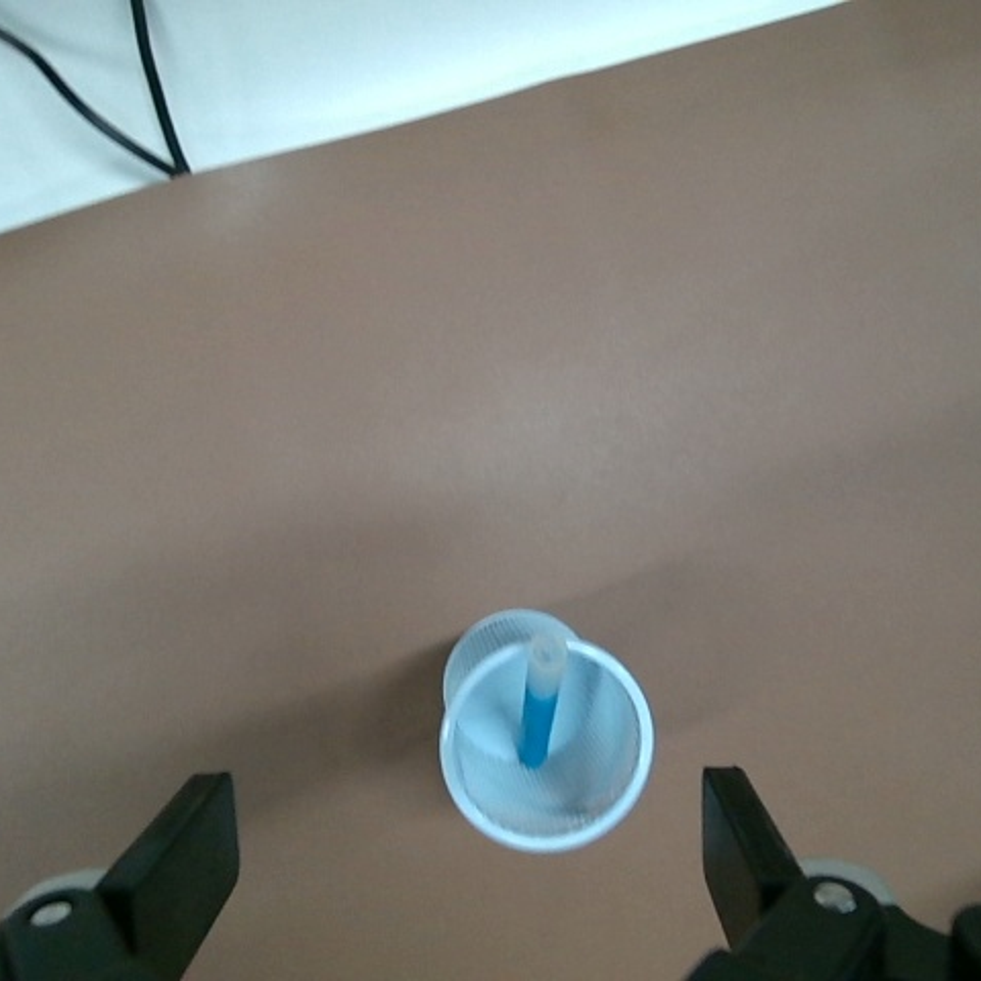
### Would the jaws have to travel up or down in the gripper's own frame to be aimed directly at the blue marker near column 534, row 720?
down

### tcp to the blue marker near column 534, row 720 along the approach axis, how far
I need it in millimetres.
196 millimetres

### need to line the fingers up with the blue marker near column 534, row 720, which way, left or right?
right

